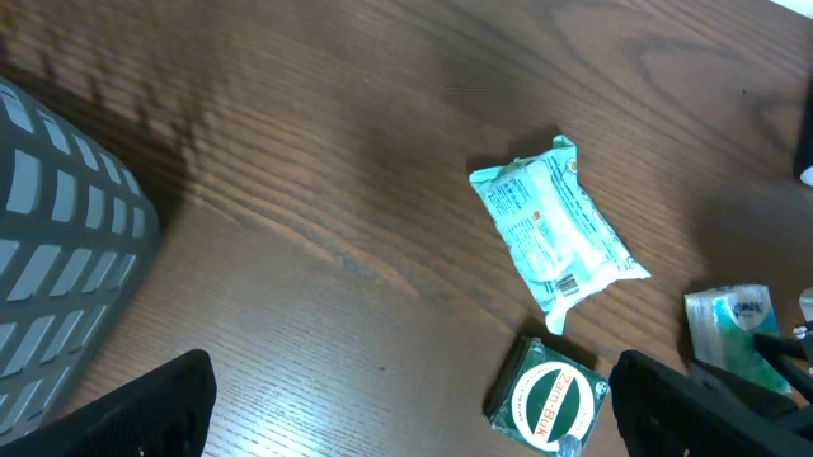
Operator: Sideways move to line up with the pale green wipes packet at (x=572, y=258), please.
Robot: right by 107 mm
Operator: By how much should the gripper move forward to bring its tips level with the printed barcode?
Robot: approx. 157 mm
Operator: Is the grey basket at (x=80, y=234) on the gripper's right or left side?
Robot: left
Operator: how much do we shift the wrist sideways to center the fingers on the printed barcode
Robot: right by 105 mm
Operator: Exercise: find the lateral displacement from the fingertips to the dark green Zam-Buk tin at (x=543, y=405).
Robot: right by 87 mm
Operator: How far forward is the pale green wipes packet at (x=572, y=258), measured from the fingertips along where the gripper points?
Robot: approx. 165 mm
